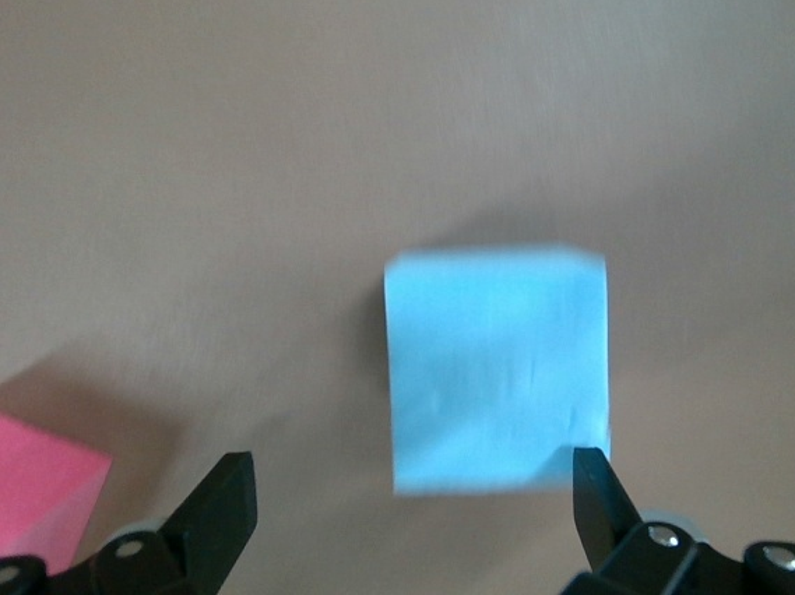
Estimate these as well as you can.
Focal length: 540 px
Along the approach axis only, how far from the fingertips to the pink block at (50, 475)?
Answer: 3.3 centimeters or so.
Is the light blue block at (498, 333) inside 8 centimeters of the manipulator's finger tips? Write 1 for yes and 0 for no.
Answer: 1
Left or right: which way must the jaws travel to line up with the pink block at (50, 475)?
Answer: Left, no doubt.
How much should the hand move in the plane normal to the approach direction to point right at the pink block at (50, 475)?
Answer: The gripper should go 13.6 centimeters to the left and 2.3 centimeters down.
